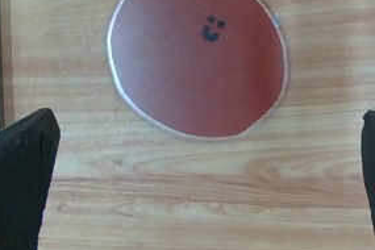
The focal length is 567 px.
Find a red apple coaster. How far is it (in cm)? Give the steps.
Location: (197, 49)
Edge pixels: (124, 100), (267, 7)
Apparent size = √((267 - 124)² + (100 - 7)²) = 171 px
True size ≈ 8.3 cm
Distance = focal length · true size / apparent size = 567 · 8.3 / 171 = 27.5 cm
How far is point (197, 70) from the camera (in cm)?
27.1
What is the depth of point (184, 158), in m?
0.275
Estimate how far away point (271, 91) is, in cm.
26.9
